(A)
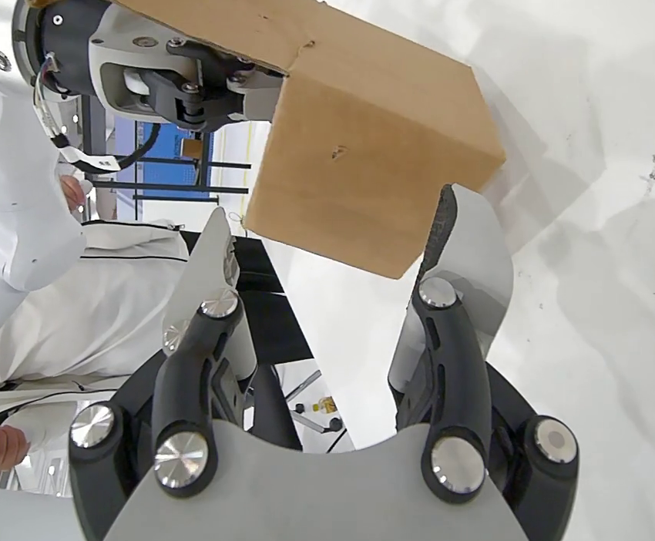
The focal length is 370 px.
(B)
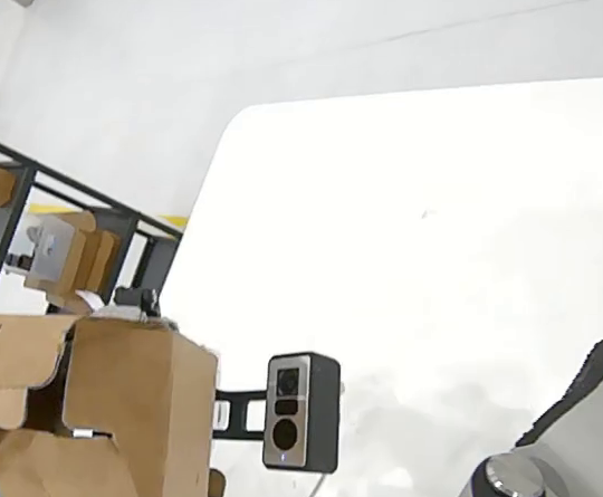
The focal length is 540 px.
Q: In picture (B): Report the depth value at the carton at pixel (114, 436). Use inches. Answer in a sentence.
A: The scene depth at the carton at pixel (114, 436) is 6.9 inches.
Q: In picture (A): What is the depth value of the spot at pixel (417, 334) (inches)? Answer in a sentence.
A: The scene depth at the spot at pixel (417, 334) is 3.2 inches.
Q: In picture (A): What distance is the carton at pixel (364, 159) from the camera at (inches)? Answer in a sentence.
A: The carton at pixel (364, 159) lies at roughly 5.4 inches from the camera.
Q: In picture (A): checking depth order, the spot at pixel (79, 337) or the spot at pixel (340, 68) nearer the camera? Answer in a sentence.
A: Of the spot at pixel (79, 337) and the spot at pixel (340, 68), the shallower in depth is the spot at pixel (340, 68).
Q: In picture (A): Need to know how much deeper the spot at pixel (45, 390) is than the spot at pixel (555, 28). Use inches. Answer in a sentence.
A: Measured from the camera, the spot at pixel (45, 390) sits behind the spot at pixel (555, 28) by 23.5 inches.
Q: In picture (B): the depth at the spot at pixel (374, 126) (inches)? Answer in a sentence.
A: The spot at pixel (374, 126) lies at roughly 25.4 inches from the camera.
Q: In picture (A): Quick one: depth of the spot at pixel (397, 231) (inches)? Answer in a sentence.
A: Along the camera's viewing axis, the spot at pixel (397, 231) is 6.5 inches out.
